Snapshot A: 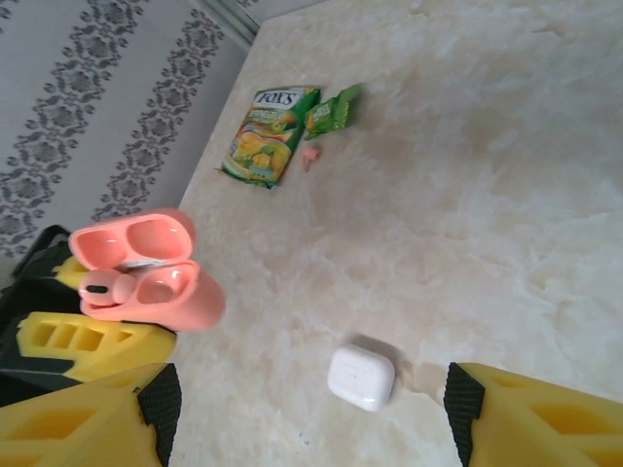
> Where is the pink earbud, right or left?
left
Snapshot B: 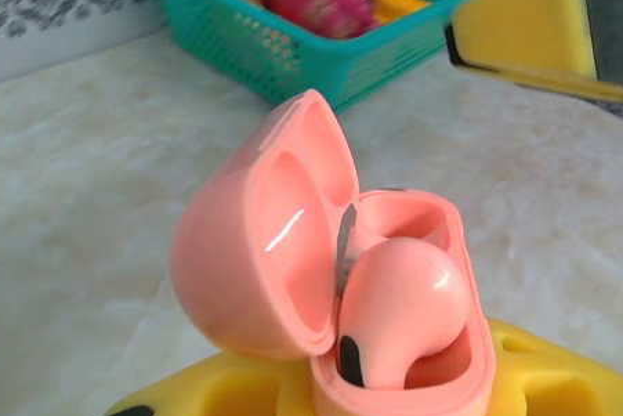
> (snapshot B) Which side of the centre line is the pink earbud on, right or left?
right
